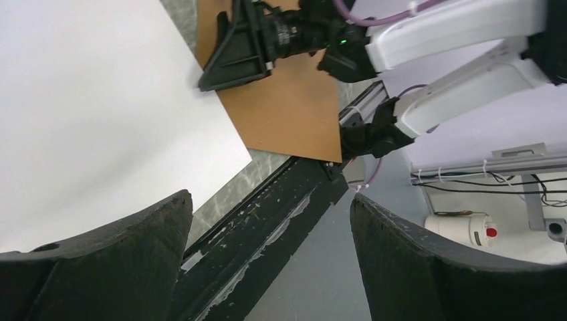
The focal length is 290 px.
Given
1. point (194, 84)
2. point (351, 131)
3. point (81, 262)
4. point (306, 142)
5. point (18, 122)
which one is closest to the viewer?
point (81, 262)

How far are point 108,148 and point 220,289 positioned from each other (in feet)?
0.72

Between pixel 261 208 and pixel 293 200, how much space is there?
0.07m

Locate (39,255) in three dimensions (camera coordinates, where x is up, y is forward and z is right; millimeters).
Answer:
(-21, 63, -54)

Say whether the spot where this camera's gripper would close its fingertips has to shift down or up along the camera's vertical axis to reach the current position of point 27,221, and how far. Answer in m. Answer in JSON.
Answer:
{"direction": "down", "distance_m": 0.035}

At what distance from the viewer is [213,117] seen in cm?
39.8

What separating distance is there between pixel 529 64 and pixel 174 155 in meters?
0.43

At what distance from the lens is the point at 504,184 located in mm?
752

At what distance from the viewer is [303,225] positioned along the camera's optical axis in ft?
1.62

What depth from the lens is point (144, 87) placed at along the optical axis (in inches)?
13.45

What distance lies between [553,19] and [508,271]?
364 mm

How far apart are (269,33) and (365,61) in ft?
0.45

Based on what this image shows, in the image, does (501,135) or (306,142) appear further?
(501,135)

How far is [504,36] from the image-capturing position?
0.31 meters

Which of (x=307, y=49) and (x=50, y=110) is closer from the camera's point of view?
(x=50, y=110)

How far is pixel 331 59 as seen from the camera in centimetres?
39.5

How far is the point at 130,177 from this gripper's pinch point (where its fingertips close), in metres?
0.23

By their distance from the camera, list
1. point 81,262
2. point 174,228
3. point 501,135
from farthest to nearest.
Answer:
point 501,135, point 174,228, point 81,262

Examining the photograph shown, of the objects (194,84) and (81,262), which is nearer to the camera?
(81,262)

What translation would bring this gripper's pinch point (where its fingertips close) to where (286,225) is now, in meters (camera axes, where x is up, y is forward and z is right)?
(-0.083, 0.315, 0.012)

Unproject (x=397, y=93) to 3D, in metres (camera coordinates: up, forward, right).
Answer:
(0.190, 0.790, 0.316)

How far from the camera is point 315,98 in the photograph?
0.55m

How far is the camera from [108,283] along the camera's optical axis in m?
0.08

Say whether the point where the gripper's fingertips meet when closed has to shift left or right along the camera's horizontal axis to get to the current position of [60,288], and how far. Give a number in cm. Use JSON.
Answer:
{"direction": "left", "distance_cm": 4.1}

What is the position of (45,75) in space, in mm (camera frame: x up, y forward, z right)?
(84, 276, -230)

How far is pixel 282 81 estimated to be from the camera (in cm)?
50.2

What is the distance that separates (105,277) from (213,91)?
35.0cm
